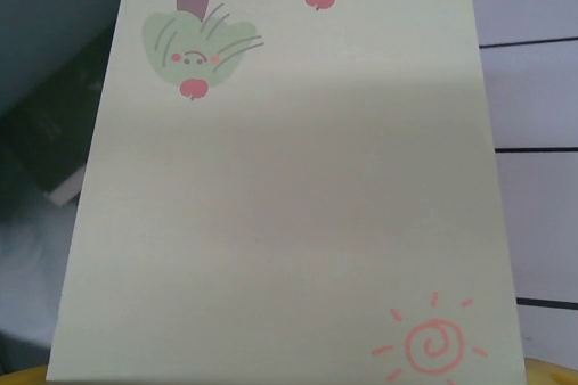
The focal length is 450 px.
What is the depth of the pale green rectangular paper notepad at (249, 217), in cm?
9.1
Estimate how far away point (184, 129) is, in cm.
10.0
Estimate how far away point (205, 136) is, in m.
0.099
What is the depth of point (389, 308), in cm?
8.2
